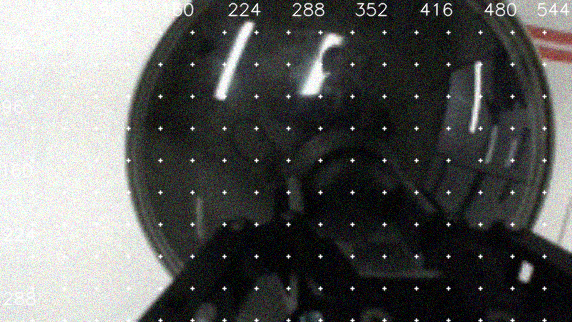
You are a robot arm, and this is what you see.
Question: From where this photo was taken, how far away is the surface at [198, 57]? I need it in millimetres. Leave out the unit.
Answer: 193

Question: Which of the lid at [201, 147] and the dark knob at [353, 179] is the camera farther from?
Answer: lid

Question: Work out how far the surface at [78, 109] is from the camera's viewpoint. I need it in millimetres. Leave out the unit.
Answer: 297

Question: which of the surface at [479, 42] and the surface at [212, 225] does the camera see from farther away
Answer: surface at [212, 225]

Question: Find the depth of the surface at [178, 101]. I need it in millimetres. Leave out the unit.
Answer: 200

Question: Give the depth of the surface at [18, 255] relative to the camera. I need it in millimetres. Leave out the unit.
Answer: 325

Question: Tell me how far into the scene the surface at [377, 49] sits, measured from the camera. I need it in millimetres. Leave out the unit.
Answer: 196

